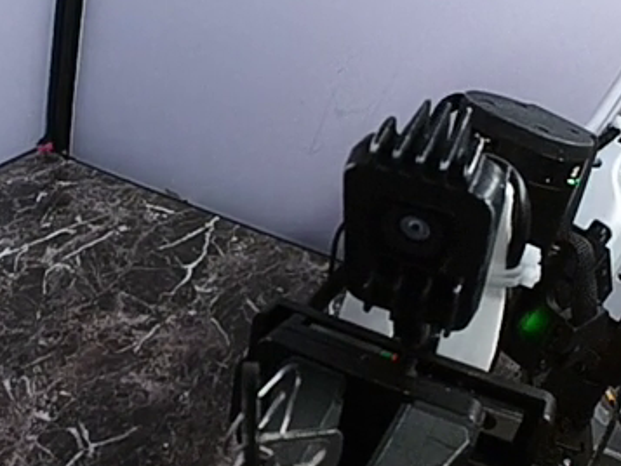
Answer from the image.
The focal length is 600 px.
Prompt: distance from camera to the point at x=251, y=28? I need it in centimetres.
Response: The point at x=251, y=28 sits about 73.1 centimetres away.

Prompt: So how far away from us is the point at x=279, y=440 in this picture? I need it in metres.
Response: 0.152 metres, roughly.

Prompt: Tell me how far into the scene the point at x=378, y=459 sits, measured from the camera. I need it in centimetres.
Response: Roughly 14.6 centimetres from the viewpoint.

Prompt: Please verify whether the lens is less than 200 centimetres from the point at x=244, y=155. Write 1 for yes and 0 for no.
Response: 1

